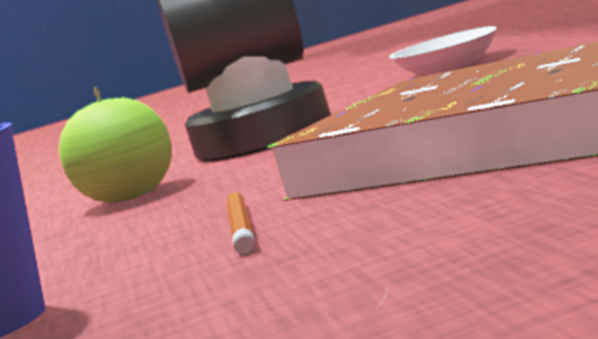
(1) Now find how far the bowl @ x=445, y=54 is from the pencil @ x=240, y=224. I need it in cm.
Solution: 45.2 centimetres
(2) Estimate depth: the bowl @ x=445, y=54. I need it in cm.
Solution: 95.5 centimetres
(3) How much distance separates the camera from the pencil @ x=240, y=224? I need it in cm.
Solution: 55.0 centimetres
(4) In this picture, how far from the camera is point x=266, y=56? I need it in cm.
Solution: 84.8 centimetres
